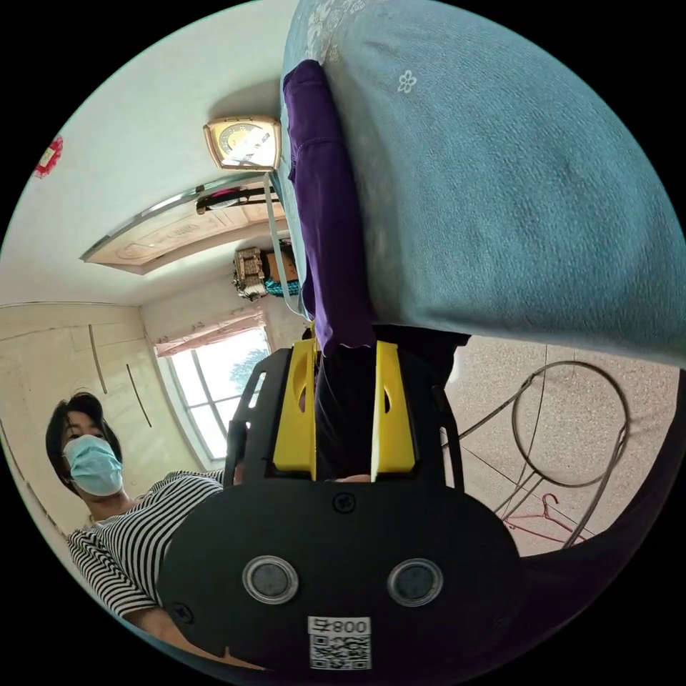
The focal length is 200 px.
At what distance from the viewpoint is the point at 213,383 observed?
141.77 inches

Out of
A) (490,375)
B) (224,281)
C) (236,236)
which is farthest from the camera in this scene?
(224,281)

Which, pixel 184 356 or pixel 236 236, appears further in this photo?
pixel 184 356

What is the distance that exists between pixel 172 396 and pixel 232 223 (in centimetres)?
367.9

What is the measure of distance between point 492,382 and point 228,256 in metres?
3.189

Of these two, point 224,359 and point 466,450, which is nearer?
point 466,450

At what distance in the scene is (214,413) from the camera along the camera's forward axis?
3.789 metres

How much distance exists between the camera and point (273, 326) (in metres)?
3.442

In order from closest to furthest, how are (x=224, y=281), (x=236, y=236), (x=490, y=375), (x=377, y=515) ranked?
(x=377, y=515), (x=490, y=375), (x=236, y=236), (x=224, y=281)

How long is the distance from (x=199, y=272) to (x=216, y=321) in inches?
36.59

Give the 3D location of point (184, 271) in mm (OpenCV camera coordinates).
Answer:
(-2348, -1151, 2216)

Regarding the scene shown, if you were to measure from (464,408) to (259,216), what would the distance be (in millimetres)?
2516

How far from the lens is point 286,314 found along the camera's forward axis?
11.303ft

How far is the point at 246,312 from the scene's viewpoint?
10.521 feet

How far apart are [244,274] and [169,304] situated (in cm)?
197.0

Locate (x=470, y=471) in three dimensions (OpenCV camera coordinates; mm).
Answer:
(854, 825, 1062)

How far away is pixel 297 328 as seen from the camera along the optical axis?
11.760 ft

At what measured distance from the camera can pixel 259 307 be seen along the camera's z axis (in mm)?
3261

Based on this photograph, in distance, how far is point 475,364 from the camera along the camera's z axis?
0.868 metres

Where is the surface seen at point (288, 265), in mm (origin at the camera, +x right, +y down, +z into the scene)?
(-805, -1187, 2591)

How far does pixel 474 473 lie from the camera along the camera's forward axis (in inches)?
40.20

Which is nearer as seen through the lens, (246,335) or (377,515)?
(377,515)

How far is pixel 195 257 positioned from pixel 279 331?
1880 mm
